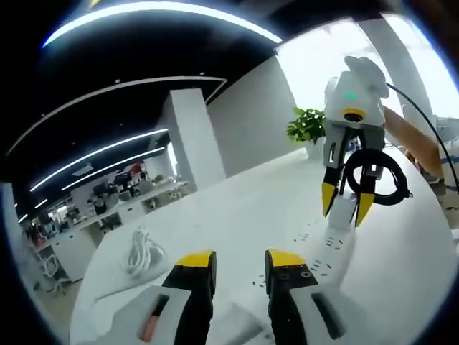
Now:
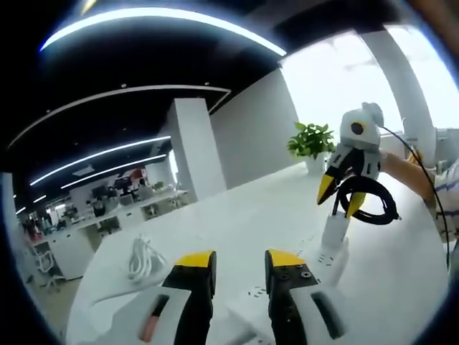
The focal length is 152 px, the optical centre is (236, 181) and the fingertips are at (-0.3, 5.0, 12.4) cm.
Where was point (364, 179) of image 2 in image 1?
[371, 152]
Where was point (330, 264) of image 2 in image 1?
[339, 247]
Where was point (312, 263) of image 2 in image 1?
[319, 248]
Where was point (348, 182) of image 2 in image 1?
[354, 156]
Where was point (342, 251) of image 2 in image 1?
[351, 234]
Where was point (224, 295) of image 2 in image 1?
[227, 288]
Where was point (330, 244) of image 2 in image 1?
[338, 226]
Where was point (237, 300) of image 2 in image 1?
[241, 292]
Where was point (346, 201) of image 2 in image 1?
[353, 180]
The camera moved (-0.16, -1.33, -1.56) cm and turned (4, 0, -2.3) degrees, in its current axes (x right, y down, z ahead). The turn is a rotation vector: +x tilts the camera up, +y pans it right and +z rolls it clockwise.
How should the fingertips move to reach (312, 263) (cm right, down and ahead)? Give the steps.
Match in image 1: (319, 248)
Lens distortion: too large to triangulate
Depth by eye: about 17.7 cm
Right of the camera: about 11.0 cm
Down from the camera: about 11.9 cm
Offset = (right, down, depth) - fingertips = (11.0, 11.9, 17.7) - (-0.3, 5.0, 12.4) = (11.3, 6.9, 5.3) cm
Would closing now pinch that exact spot? no
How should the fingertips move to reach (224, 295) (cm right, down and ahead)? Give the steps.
Match in image 1: (227, 288)
Lens distortion: too large to triangulate
Depth by eye: about 17.9 cm
Right of the camera: about -1.8 cm
Down from the camera: about 17.1 cm
Offset = (right, down, depth) - fingertips = (-1.8, 17.1, 17.9) - (-0.3, 5.0, 12.4) = (-1.5, 12.1, 5.5) cm
Would closing now pinch that exact spot? no
